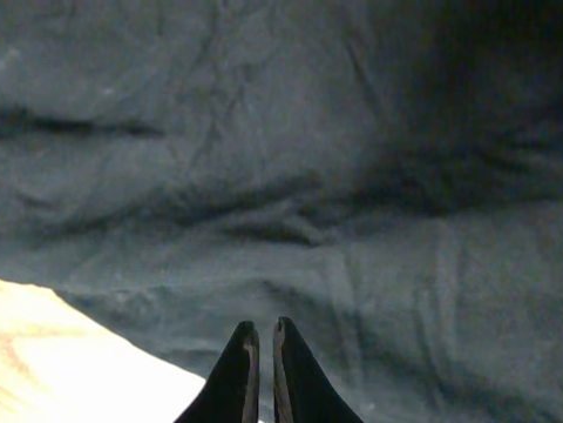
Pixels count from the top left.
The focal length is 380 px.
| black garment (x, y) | (300,153) |
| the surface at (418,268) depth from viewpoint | 17 cm |
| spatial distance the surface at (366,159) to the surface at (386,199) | 2 cm |
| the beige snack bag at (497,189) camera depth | no beige snack bag in view |
